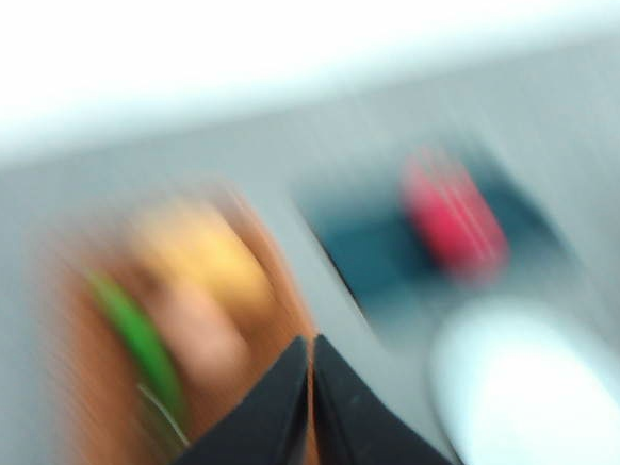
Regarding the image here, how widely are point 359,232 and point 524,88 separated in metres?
0.427

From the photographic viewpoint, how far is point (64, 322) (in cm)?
39.5

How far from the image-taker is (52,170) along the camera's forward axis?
0.608 meters

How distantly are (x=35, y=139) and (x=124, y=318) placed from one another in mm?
354

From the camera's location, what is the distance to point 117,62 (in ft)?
2.152

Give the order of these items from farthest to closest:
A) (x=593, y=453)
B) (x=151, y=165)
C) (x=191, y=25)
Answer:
(x=191, y=25) → (x=151, y=165) → (x=593, y=453)

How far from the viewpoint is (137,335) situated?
413 mm

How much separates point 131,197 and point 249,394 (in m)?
0.537

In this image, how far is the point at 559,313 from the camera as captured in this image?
492 millimetres

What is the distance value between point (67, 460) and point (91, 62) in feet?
1.601

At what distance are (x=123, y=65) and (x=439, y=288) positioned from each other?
508mm

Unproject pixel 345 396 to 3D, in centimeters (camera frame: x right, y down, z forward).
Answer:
(0.7, 3.0, 8.9)

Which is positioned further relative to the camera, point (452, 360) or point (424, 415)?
point (452, 360)

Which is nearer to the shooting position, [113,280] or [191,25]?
[113,280]

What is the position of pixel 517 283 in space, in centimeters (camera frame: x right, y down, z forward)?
(22.1, 5.5, 51.7)

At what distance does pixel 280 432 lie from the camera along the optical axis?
0.258 feet

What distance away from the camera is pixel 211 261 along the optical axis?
0.440 meters

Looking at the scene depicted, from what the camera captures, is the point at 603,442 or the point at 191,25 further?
the point at 191,25

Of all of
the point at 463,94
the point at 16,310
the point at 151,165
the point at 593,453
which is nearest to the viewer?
the point at 593,453

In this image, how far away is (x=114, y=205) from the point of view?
0.574 meters

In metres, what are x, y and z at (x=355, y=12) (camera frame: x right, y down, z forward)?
(0.073, -0.354, 0.779)

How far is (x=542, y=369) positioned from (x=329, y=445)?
41.5cm

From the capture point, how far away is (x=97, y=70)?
651 mm
